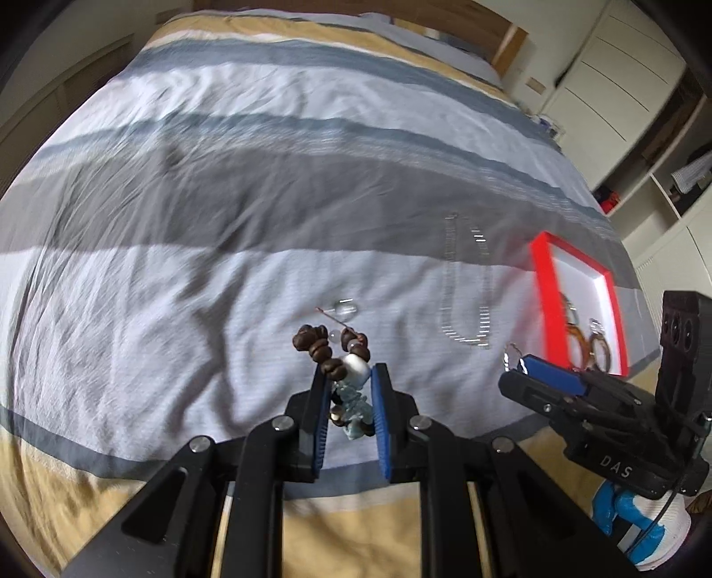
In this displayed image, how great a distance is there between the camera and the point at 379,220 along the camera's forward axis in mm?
277

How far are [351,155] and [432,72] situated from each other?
0.835 meters

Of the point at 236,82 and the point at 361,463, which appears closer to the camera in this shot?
the point at 361,463

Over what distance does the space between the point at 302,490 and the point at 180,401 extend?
107 mm

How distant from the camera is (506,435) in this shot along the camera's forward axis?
20.6 centimetres

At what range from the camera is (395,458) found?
2.53 inches

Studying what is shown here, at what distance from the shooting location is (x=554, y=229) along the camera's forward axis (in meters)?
0.387

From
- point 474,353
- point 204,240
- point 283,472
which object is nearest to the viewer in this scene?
point 283,472

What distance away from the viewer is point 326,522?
0.481ft

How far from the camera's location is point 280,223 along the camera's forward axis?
24.8 centimetres

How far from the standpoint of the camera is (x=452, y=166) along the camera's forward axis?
0.377 m

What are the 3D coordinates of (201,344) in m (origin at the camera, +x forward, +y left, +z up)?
(0.178, 0.111, -0.033)

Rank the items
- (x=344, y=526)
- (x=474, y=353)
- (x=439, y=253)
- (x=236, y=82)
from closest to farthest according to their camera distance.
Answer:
(x=344, y=526) → (x=474, y=353) → (x=439, y=253) → (x=236, y=82)

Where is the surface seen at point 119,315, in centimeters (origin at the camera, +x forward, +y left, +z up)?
(16.6, 19.3, -1.3)

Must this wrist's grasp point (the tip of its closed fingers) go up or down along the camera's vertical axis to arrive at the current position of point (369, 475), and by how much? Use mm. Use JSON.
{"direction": "down", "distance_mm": 95}

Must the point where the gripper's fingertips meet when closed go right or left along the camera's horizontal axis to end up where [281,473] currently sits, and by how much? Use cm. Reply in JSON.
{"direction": "left", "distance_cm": 1.9}

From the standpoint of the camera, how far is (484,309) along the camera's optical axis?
0.264 meters

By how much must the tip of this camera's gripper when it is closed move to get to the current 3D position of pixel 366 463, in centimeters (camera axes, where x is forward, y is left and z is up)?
(4.5, -1.1, -8.6)

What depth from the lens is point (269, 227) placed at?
24.3cm

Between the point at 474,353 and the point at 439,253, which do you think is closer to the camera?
the point at 474,353

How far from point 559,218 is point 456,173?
0.261 meters

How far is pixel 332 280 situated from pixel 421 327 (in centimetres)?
8.8

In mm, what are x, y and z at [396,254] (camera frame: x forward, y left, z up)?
(262, -43, 44)

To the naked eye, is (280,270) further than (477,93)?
No

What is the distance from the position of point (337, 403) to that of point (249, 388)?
9.5 centimetres

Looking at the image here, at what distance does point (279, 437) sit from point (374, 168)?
0.327 meters

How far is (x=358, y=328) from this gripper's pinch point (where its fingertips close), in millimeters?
89
